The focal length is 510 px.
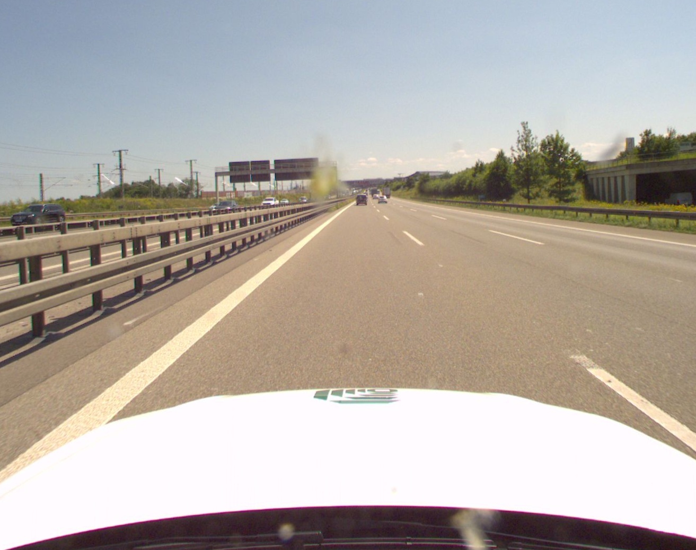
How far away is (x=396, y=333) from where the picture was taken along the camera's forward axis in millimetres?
5877

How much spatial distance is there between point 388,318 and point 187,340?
2427 mm

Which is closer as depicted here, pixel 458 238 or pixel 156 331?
pixel 156 331

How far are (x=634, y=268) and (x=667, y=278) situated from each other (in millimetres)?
1246

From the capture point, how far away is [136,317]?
271 inches

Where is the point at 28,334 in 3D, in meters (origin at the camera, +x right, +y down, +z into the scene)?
(-3.81, 0.67, 6.34)

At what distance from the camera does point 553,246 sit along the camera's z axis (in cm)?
1519

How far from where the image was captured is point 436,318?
654 centimetres

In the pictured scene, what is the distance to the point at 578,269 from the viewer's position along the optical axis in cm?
1040

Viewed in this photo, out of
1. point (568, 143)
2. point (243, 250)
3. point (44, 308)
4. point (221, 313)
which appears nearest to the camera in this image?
point (44, 308)

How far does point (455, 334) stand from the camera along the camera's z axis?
5786 mm

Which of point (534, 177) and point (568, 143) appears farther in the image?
point (534, 177)

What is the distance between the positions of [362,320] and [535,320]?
6.86ft

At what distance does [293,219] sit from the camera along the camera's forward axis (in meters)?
25.3

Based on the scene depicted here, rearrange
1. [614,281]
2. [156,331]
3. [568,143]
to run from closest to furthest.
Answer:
[156,331] < [614,281] < [568,143]

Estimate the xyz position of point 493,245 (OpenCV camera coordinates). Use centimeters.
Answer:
(441, -91, 1555)

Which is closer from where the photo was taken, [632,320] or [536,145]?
[632,320]

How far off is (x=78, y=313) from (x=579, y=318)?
6534 millimetres

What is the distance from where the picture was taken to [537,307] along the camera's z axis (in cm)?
709

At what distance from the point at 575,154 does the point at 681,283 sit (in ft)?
161

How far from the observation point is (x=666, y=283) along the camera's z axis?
28.6ft

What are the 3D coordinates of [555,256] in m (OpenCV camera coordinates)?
(5.15, -0.49, 12.78)

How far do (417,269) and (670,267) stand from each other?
16.7ft
